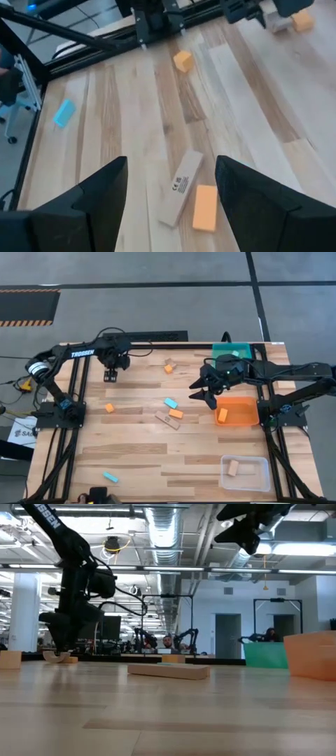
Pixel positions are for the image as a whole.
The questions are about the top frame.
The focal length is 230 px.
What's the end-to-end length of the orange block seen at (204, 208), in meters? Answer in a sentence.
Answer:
My estimate is 0.06 meters.
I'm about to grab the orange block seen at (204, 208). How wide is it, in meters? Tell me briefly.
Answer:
Looks like 0.03 meters.
